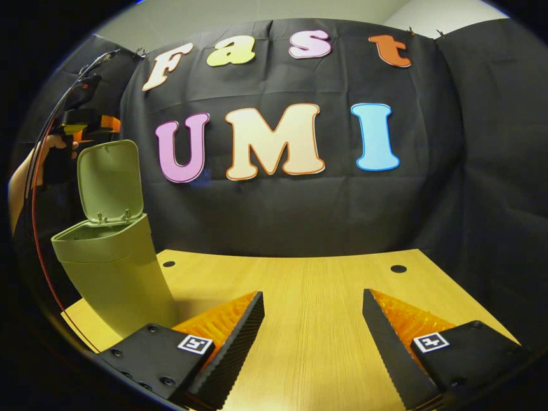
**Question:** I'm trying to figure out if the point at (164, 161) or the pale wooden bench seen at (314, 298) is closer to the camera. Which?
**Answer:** The pale wooden bench seen at (314, 298) sits closer.

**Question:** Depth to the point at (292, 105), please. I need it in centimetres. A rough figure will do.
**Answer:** 69 centimetres, roughly.

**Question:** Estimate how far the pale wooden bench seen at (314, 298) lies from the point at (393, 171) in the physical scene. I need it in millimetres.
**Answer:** Around 543 millimetres, point to point.

